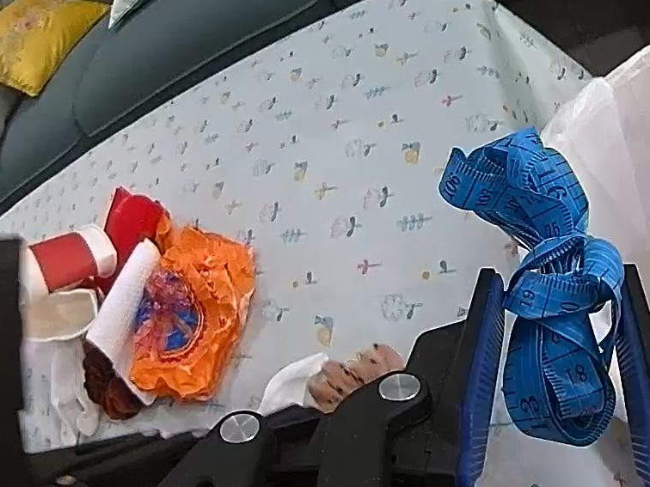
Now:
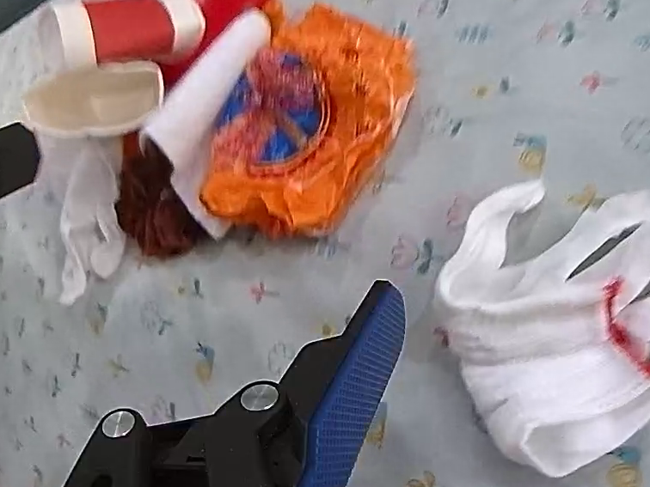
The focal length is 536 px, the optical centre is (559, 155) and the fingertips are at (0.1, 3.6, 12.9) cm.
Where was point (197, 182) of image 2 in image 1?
[128, 368]
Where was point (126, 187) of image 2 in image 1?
[88, 372]
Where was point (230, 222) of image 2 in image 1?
[154, 393]
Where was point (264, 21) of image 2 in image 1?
[154, 245]
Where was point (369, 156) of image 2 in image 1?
[228, 341]
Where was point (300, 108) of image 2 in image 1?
[184, 310]
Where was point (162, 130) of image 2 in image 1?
[96, 336]
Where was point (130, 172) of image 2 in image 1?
[89, 362]
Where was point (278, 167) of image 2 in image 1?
[177, 354]
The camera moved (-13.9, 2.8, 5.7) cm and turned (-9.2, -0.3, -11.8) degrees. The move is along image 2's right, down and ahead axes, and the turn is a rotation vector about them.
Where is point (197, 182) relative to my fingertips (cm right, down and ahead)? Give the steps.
Match in image 1: (128, 368)
Lens distortion: too large to triangulate
Depth by eye ~ 21.7 cm
Right of the camera ~ -17.6 cm
Down from the camera ~ 1.3 cm
Offset = (right, down, depth) - fingertips = (-17.6, 1.3, 21.7) - (0.1, 3.6, 12.9) = (-17.7, -2.3, 8.8) cm
Between the fingers? no
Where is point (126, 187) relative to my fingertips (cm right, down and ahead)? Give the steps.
Match in image 1: (88, 372)
Lens distortion: too large to triangulate
Depth by eye ~ 21.5 cm
Right of the camera ~ -23.0 cm
Down from the camera ~ 1.7 cm
Offset = (right, down, depth) - fingertips = (-23.0, 1.7, 21.5) - (0.1, 3.6, 12.9) = (-23.1, -1.9, 8.6) cm
Between the fingers? no
